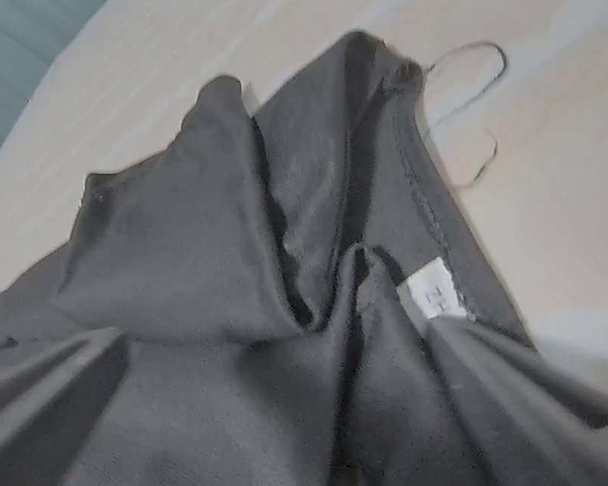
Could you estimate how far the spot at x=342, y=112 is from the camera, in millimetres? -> around 128 millimetres
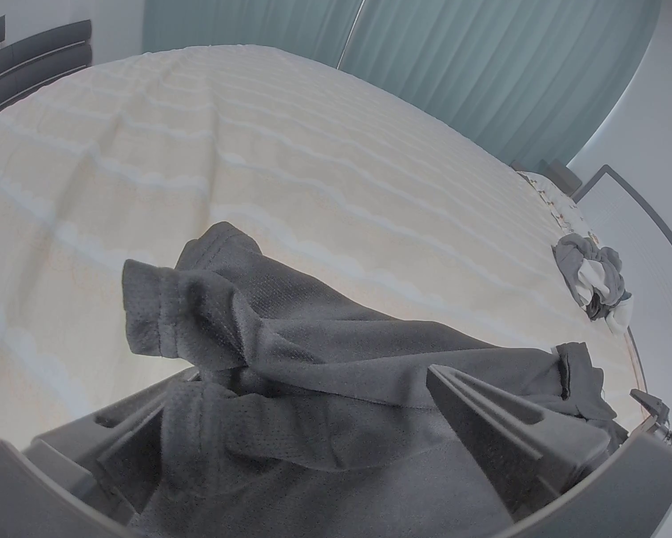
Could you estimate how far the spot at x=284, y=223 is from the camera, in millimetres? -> around 177 millimetres
